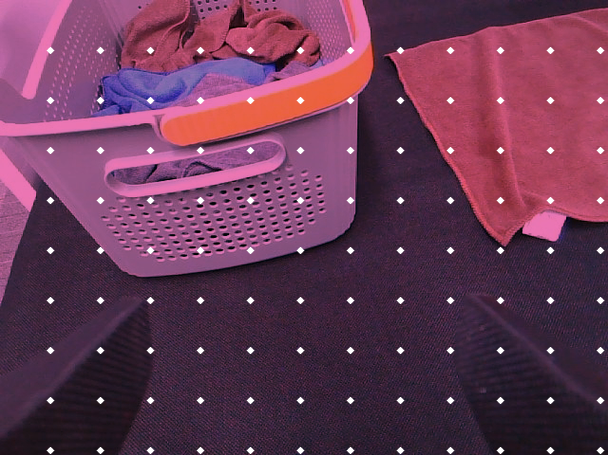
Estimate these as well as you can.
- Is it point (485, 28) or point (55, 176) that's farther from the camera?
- point (485, 28)
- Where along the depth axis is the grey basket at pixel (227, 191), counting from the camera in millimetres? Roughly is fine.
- 347 mm
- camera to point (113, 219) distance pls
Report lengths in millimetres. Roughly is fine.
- 357 mm
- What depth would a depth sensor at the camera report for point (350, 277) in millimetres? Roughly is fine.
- 411 mm
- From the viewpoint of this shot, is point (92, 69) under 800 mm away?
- yes
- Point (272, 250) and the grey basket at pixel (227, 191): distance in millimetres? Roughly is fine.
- 89 mm
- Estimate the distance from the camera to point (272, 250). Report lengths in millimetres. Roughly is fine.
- 415 mm
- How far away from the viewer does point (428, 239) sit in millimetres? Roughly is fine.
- 427 mm
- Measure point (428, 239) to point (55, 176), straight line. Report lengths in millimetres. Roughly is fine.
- 305 mm
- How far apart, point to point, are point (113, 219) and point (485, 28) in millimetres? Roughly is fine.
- 533 mm
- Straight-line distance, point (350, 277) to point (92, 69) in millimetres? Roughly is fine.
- 347 mm
